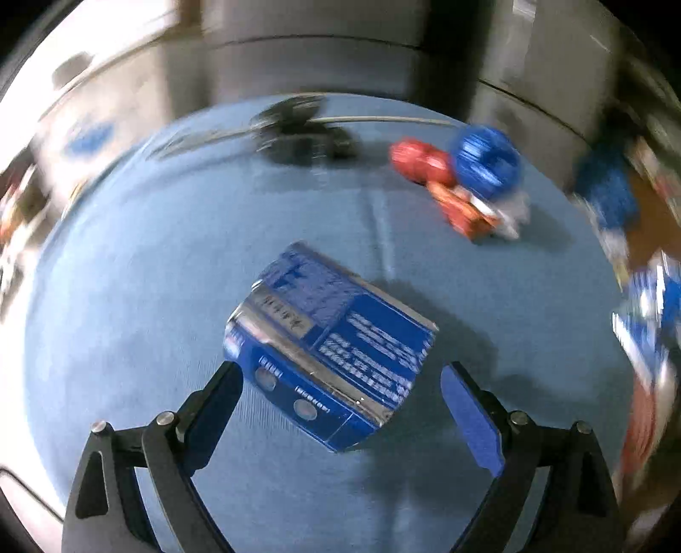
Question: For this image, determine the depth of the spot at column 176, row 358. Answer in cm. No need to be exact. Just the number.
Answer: 13

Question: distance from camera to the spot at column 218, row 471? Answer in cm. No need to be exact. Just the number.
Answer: 10

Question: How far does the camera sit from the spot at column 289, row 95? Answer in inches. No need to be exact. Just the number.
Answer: 19

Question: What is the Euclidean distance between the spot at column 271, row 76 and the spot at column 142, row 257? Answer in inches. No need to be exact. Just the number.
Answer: 26

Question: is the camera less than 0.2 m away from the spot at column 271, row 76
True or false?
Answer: False.

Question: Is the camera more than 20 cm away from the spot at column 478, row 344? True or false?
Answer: False.

